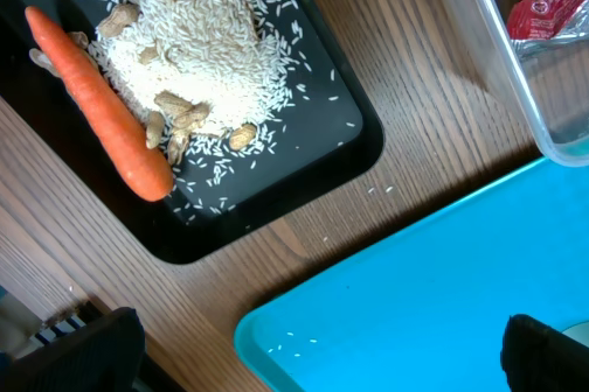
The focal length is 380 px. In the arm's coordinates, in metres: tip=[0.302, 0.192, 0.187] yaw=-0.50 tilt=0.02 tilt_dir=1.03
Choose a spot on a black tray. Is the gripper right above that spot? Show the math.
Black tray: pixel (326, 151)
Going straight down, the gripper lands at: (323, 126)
Gap right in the image ≈ 0.002 m
Gap up in the image ≈ -0.018 m
Image right, in the arm's axes = (cos(yaw), sin(yaw)) = (cos(-0.50), sin(-0.50)) = (0.878, -0.479)
Image up, in the arm's axes = (-sin(yaw), cos(yaw)) = (0.479, 0.878)
Move = gap right × image right + gap up × image up = 0.002 × (0.878, -0.479) + (-0.018) × (0.479, 0.878) = (-0.007, -0.017) m
Target = tip + move = (0.302, 0.192) + (-0.007, -0.017) = (0.295, 0.175) m
Distance to move = √((-0.007)² + (-0.017)²) = 0.018 m
Lined up (within 0.02 m)? 0.018 < 0.02, so yes
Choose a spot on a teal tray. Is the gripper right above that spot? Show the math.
Teal tray: pixel (562, 246)
Going straight down, the gripper lands at: (323, 126)
Gap right in the image ≈ 0.196 m
Gap up in the image ≈ -0.097 m
Image right, in the arm's axes = (cos(yaw), sin(yaw)) = (cos(-0.50), sin(-0.50)) = (0.878, -0.479)
Image up, in the arm's axes = (-sin(yaw), cos(yaw)) = (0.479, 0.878)
Move = gap right × image right + gap up × image up = 0.196 × (0.878, -0.479) + (-0.097) × (0.479, 0.878) = (0.126, -0.179) m
Target = tip + move = (0.302, 0.192) + (0.126, -0.179) = (0.428, 0.013) m
Distance to move = √(0.126² + (-0.179)²) = 0.219 m
Lined up (within 0.02 m)? 0.219 ≥ 0.02, so no
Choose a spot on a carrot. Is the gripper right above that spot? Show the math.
Carrot: pixel (141, 165)
Going straight down, the gripper lands at: (323, 126)
Gap right in the image ≈ -0.122 m
Gap up in the image ≈ -0.021 m
Image right, in the arm's axes = (cos(yaw), sin(yaw)) = (cos(-0.50), sin(-0.50)) = (0.878, -0.479)
Image up, in the arm's axes = (-sin(yaw), cos(yaw)) = (0.479, 0.878)
Move = gap right × image right + gap up × image up = -0.122 × (0.878, -0.479) + (-0.021) × (0.479, 0.878) = (-0.117, 0.040) m
Target = tip + move = (0.302, 0.192) + (-0.117, 0.040) = (0.185, 0.232) m
Distance to move = √((-0.117)² + 0.040²) = 0.124 m
Lined up (within 0.02 m)? 0.124 ≥ 0.02, so no
